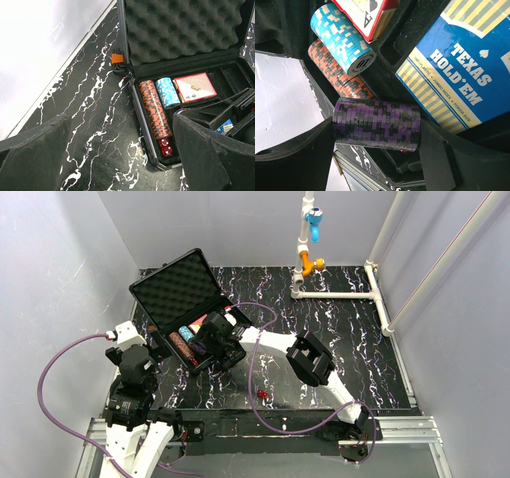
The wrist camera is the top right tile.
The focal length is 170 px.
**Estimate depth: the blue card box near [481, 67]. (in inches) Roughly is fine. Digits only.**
4

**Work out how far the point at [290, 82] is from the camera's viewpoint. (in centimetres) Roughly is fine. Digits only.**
43

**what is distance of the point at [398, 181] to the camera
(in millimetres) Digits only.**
190

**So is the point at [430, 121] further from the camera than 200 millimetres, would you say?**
nope

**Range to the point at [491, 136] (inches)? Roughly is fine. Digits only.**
4

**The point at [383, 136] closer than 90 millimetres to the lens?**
nope

